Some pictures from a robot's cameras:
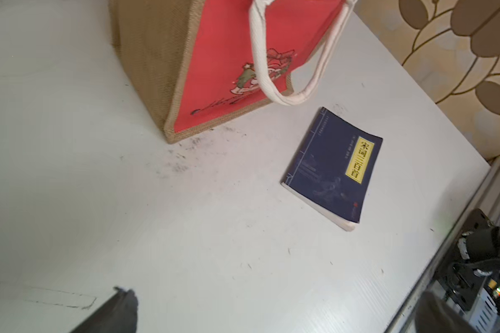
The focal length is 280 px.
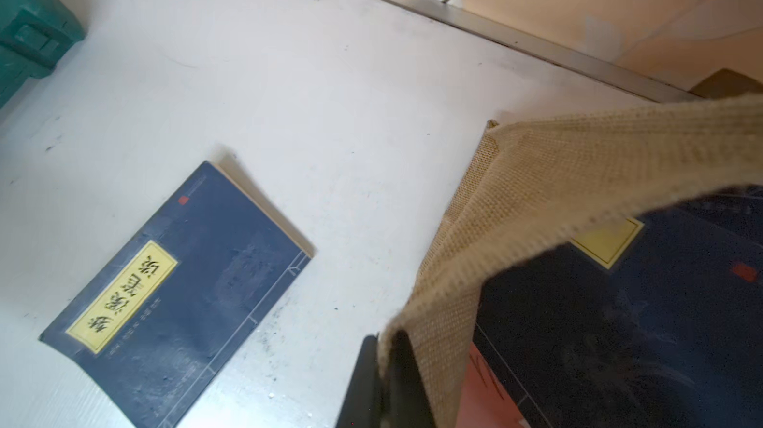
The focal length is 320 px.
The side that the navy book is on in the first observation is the right.
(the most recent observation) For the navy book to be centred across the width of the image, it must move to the right.
